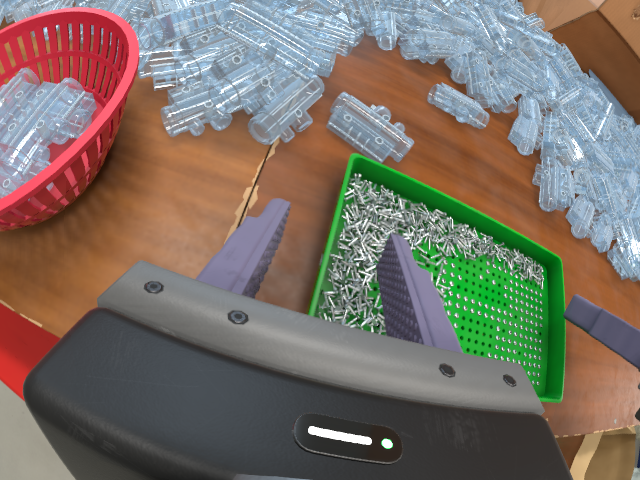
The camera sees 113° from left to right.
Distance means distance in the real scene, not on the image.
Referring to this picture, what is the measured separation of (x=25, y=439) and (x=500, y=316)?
1186mm

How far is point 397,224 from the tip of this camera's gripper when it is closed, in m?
0.088

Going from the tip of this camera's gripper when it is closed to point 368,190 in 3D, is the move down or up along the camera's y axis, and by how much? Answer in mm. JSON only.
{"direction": "up", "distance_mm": 37}

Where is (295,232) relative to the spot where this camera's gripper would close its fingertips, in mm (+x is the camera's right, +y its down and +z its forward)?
(-27, -3, 52)

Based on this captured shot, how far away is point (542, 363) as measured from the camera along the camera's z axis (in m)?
0.250

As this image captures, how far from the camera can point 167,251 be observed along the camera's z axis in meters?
0.203

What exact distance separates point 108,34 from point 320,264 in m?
0.249

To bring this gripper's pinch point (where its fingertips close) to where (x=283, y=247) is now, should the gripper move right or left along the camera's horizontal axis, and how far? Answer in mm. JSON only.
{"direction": "left", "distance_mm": 34}

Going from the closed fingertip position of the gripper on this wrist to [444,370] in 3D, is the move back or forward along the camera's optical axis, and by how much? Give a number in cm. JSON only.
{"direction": "back", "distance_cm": 11.6}

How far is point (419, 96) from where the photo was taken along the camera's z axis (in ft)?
1.160

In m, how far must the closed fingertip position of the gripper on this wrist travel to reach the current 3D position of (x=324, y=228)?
0.061

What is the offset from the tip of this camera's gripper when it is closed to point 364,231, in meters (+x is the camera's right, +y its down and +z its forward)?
(0.024, -0.004, 0.052)

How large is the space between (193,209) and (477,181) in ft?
0.941

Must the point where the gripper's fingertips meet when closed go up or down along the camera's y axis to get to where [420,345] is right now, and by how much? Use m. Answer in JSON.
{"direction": "down", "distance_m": 0.029}

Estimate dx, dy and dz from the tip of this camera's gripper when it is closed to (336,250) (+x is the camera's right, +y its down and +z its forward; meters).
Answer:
(0.003, 0.010, 0.043)

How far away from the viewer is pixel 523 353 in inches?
9.70

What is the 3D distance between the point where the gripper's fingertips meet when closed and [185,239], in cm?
10.4

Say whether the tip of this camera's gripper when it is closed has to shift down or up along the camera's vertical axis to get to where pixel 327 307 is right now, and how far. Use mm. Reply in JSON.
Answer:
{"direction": "down", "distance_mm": 45}

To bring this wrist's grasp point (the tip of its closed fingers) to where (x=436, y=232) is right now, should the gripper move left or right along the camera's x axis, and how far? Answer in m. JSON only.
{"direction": "right", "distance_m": 0.090}

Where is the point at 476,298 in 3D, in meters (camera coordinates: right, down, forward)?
(0.133, 0.050, 0.251)
